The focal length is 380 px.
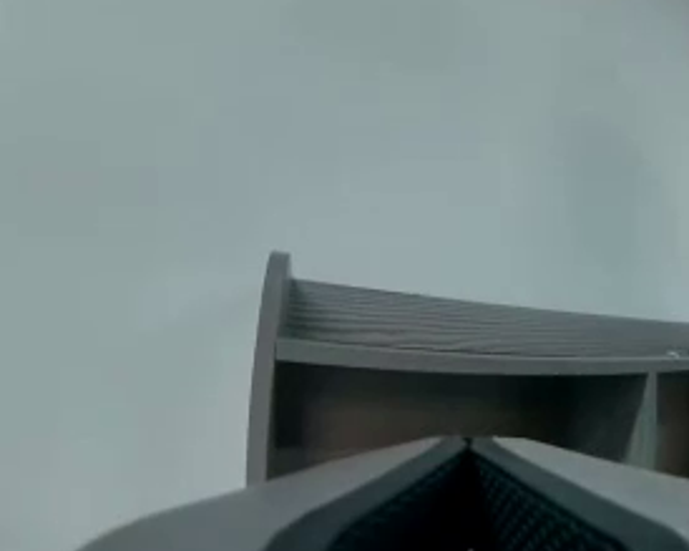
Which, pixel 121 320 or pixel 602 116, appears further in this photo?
pixel 602 116

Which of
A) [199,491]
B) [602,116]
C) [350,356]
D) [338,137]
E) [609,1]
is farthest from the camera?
[609,1]

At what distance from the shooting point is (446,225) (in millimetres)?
387

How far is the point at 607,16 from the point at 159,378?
86.0 centimetres

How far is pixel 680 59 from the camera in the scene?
20.27 inches

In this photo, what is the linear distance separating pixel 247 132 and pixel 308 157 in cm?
6.6

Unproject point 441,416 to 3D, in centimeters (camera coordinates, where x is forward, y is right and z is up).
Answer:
(35.6, 9.0, -14.1)

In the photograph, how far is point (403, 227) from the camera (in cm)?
38.2

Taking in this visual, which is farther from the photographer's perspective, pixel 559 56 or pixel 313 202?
pixel 559 56

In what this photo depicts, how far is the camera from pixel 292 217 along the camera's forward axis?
1.214 ft

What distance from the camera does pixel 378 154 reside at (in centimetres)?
39.0

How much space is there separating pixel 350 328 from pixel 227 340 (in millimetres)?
110

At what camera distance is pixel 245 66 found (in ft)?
1.265

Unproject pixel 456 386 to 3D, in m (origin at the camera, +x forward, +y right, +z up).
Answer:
(0.363, 0.108, -0.113)

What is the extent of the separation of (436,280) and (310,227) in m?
0.135

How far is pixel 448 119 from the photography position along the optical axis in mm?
407

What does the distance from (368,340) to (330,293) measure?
0.055m

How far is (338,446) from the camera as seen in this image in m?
0.340

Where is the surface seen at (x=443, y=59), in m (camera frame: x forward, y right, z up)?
(0.419, 0.111, 0.272)

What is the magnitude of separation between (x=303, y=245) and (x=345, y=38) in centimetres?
25.1

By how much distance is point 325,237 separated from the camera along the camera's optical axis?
0.371m

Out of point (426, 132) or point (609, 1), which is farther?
point (609, 1)

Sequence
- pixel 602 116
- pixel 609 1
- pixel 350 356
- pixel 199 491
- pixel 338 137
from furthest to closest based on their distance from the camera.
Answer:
pixel 609 1 > pixel 602 116 > pixel 338 137 > pixel 199 491 > pixel 350 356
